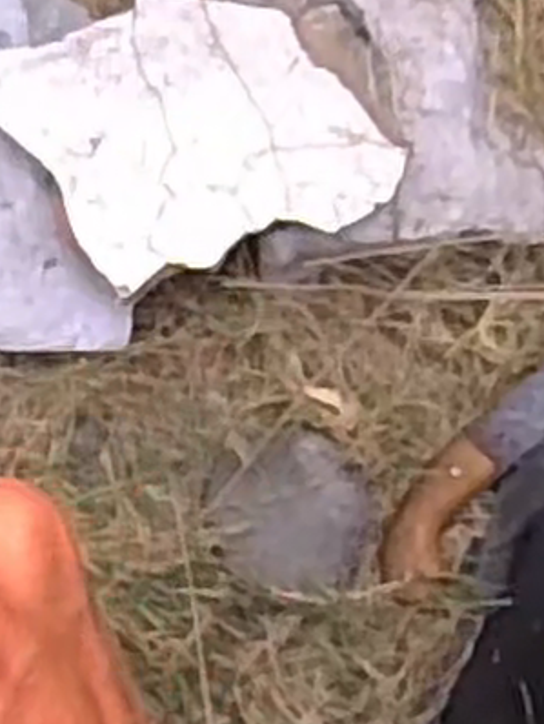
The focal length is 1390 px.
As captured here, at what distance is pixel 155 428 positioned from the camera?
763 millimetres

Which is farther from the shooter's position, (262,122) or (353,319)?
(353,319)

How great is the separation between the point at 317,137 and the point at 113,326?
147 mm

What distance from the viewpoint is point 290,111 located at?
664 mm

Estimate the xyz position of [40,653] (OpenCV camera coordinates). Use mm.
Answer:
(-36, 46, 215)

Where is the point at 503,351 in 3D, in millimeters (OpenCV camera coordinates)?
(128, -5, 788)

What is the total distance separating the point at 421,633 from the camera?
73.7 centimetres

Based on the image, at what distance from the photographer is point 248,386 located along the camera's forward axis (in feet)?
2.539

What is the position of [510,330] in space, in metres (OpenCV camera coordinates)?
(0.132, -0.018, 0.788)

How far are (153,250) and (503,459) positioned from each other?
249 mm

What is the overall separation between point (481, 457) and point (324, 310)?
11.8 centimetres

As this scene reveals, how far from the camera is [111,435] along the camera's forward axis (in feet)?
2.487

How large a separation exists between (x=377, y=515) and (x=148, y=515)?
13.8cm

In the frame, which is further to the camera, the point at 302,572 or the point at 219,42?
the point at 302,572

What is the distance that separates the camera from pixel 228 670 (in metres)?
0.736

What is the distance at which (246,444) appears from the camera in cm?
77.4

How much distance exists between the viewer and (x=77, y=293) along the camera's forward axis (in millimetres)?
705

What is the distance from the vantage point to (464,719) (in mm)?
690

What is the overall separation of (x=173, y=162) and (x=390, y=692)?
29.9cm

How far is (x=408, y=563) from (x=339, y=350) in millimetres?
127

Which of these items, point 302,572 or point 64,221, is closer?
point 64,221
